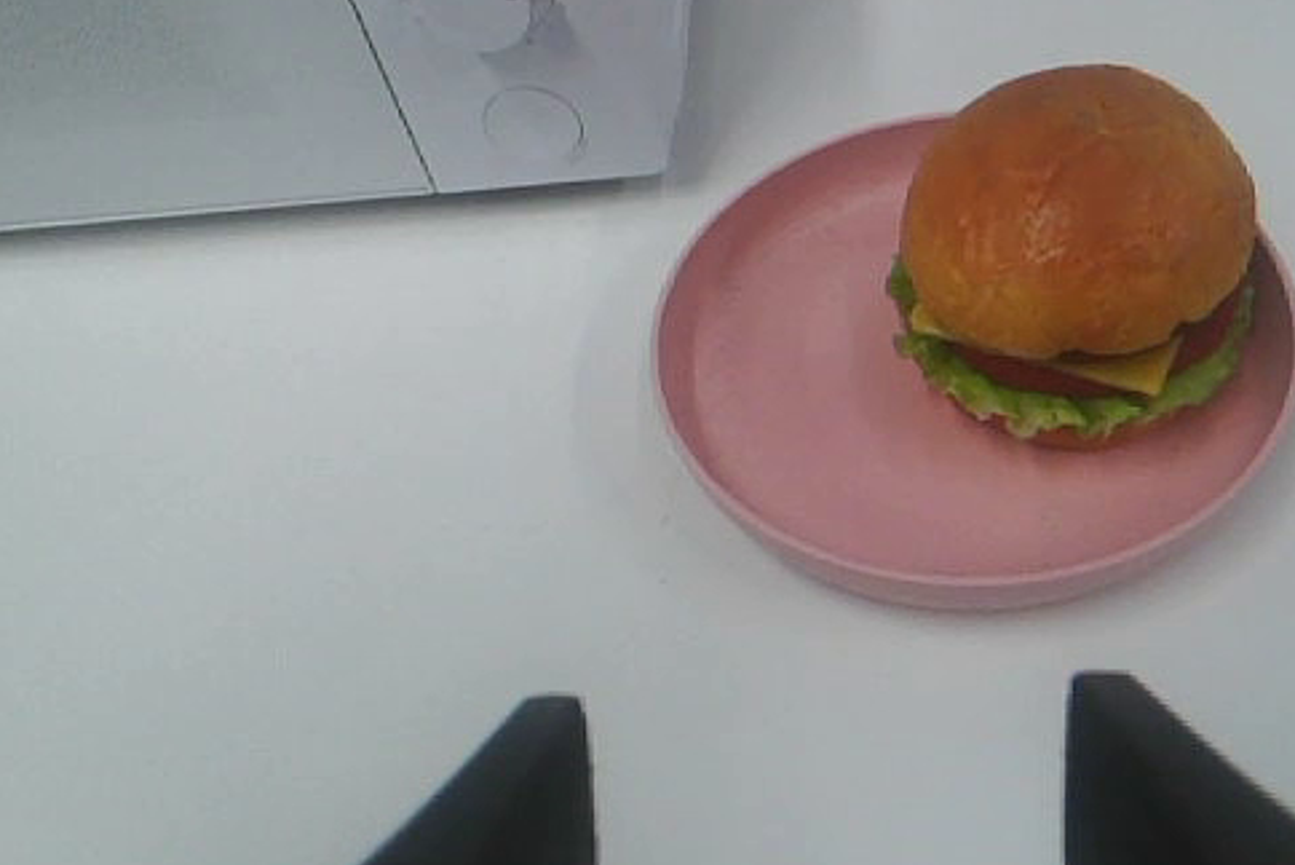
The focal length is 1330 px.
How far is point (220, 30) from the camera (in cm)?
46.2
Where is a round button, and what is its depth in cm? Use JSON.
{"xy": [533, 127], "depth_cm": 49.6}
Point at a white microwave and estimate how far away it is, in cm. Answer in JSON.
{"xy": [207, 22], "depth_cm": 45.9}
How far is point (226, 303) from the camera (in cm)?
52.0
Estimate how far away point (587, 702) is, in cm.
39.7
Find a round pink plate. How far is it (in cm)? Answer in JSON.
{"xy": [809, 429], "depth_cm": 44.2}
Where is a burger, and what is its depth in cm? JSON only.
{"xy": [1068, 282], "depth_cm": 36.5}
